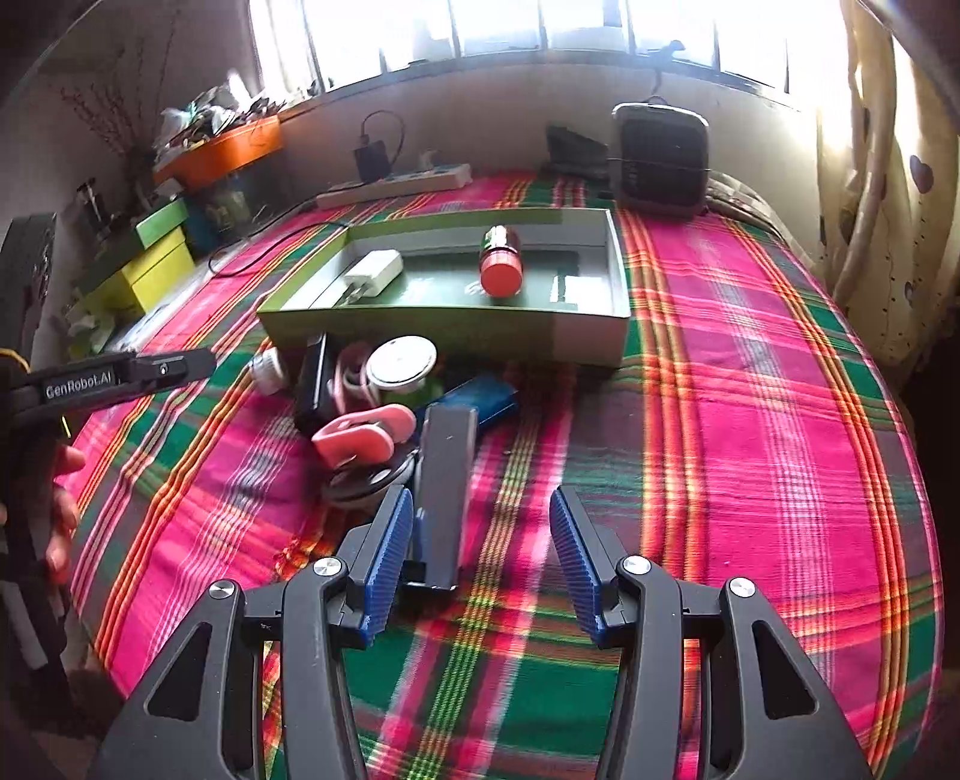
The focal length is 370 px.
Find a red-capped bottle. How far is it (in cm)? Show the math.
Location: (501, 267)
Edge pixels: (479, 262), (521, 262)
Size in the image = 521 − 479 = 42 px
Actual size ≈ 2.8 cm
Distance from the camera = focal length × actual size / size in the image = 370 × 2.8 / 42 = 24.7 cm
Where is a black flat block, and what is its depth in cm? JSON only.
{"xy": [444, 474], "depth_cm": 14.1}
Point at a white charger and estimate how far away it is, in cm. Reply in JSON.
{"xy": [372, 273], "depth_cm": 26.1}
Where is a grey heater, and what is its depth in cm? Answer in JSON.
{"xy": [660, 159], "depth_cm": 30.1}
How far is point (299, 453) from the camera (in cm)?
17.9
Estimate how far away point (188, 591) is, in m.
0.125
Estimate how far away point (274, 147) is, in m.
0.511
